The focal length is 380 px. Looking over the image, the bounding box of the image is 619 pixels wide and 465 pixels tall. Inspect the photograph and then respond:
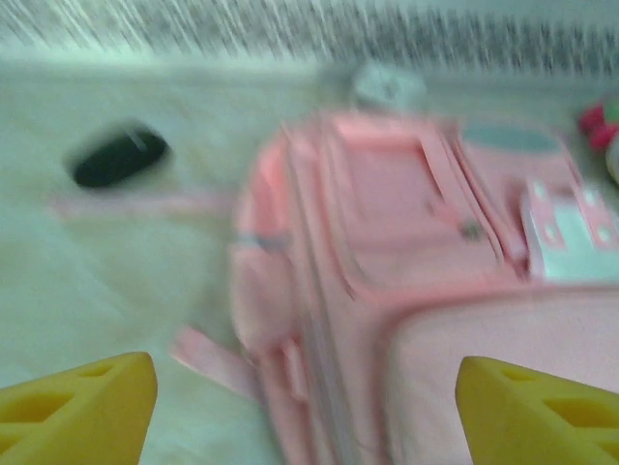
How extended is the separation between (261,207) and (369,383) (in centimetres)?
15.8

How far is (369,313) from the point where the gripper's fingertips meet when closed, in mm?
138

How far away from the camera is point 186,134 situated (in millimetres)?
440

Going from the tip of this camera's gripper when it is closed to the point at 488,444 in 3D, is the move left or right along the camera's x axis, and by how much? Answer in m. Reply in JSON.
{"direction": "right", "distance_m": 0.039}

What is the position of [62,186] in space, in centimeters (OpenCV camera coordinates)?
(-23.5, -4.8, 36.8)

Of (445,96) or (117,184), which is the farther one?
(445,96)

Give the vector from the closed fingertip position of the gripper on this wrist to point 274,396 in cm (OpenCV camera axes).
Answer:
(-2.0, 7.5, 16.4)

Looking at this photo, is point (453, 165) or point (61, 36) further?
point (61, 36)

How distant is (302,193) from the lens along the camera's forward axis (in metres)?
0.289

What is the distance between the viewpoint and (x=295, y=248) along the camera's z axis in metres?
0.268

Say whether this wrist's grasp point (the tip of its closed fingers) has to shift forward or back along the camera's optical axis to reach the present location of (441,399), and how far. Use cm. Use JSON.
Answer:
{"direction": "forward", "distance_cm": 10.9}

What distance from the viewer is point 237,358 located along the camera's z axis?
0.292m

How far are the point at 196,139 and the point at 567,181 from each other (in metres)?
0.375

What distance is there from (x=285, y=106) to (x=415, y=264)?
0.334m

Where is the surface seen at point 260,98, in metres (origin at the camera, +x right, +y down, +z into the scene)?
(-0.056, -0.182, 0.503)

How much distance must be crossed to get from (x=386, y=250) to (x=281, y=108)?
0.314m

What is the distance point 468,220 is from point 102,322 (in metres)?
0.288

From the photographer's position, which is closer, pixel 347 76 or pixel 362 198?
pixel 362 198

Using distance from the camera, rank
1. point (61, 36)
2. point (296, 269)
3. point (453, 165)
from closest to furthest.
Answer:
point (296, 269) → point (453, 165) → point (61, 36)

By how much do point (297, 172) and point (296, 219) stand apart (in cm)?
4.3

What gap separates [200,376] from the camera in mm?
282

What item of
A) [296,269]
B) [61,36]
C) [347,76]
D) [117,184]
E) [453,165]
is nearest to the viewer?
[296,269]

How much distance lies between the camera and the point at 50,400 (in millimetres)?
72

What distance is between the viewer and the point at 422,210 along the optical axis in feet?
0.914

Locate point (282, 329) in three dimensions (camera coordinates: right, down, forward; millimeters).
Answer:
(-14, 64, 261)

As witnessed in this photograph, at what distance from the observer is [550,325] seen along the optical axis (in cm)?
23.2

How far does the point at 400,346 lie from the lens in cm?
21.2
